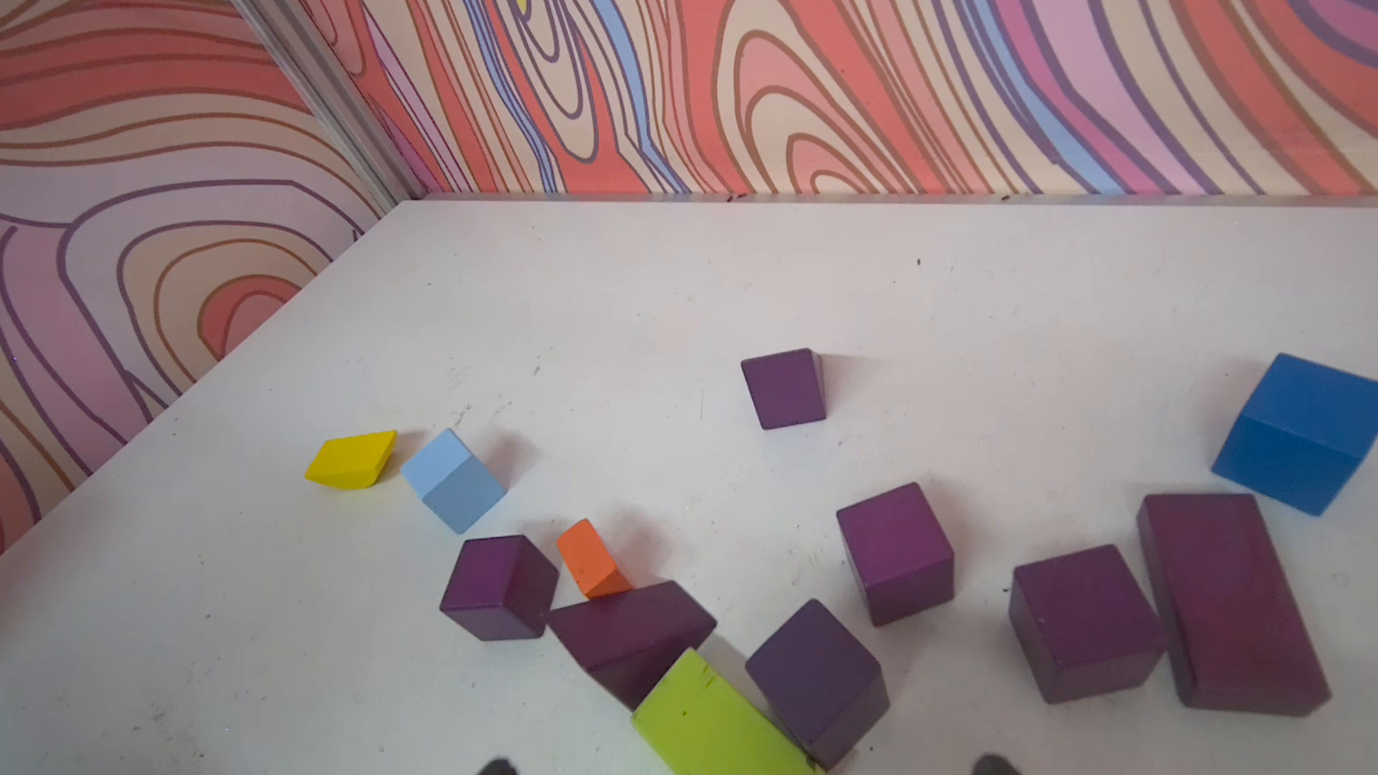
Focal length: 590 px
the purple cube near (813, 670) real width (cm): 3.9
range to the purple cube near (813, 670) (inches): 7.0
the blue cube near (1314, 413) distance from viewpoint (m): 0.179
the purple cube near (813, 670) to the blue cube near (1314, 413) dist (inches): 6.6
